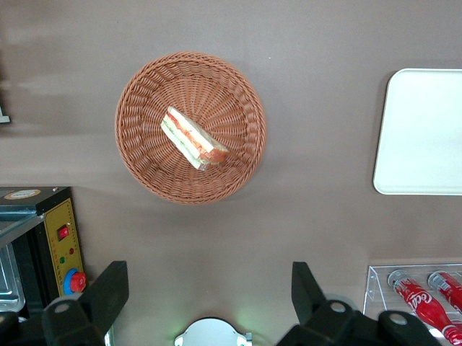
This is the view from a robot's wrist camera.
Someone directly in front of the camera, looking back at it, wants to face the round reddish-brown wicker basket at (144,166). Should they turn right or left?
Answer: right
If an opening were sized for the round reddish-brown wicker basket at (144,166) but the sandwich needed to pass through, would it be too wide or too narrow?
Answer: too wide
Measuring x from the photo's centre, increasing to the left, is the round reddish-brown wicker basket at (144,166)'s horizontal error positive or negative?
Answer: positive
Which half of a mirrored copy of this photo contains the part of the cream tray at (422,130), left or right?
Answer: left
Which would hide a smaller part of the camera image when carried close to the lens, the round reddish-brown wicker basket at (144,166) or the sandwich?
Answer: the sandwich
